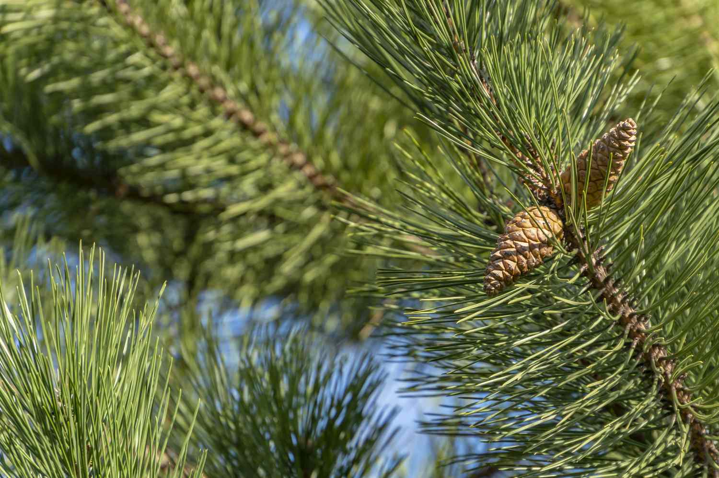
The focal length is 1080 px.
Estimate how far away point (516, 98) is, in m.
0.624
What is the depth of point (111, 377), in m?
0.634
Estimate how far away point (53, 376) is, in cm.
63.2
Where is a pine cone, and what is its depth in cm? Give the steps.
Pixel: (522, 246)
Edges: (484, 291), (553, 211)
Size in the image = √((553 - 484)² + (291 - 211)²) = 106 px
Real size ≈ 6.0 cm
Distance = focal length · real size / size in the image = 1080 · 6.0 / 106 = 61.1 cm
